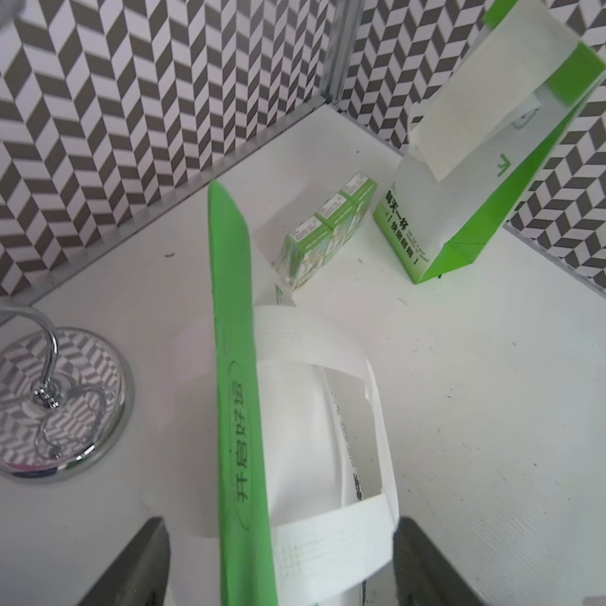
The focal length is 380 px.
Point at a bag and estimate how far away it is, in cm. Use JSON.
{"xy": [502, 111], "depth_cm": 33.3}
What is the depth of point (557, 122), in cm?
30.6
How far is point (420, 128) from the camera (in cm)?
40.0
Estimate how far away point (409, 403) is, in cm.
42.3
